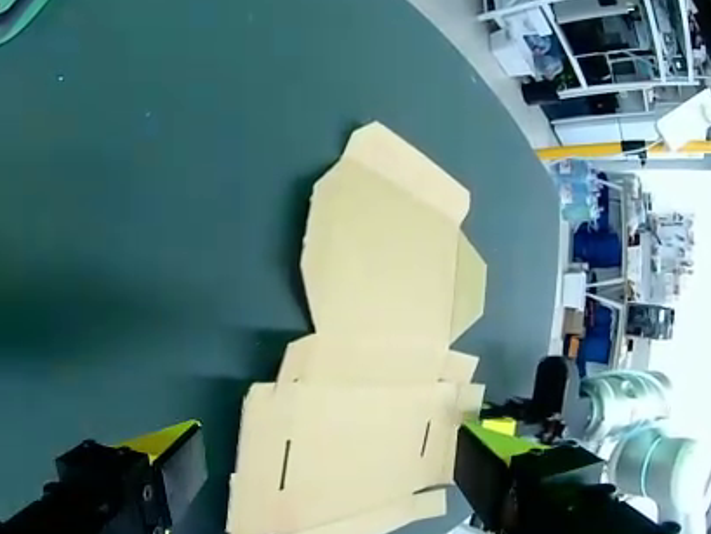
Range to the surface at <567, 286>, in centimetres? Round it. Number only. 353
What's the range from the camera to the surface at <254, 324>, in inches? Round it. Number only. 9
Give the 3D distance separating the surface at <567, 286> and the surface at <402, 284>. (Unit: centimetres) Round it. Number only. 392
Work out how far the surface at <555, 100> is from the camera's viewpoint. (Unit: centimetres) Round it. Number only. 275
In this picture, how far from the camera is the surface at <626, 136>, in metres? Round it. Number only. 3.03
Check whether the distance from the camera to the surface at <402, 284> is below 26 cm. No
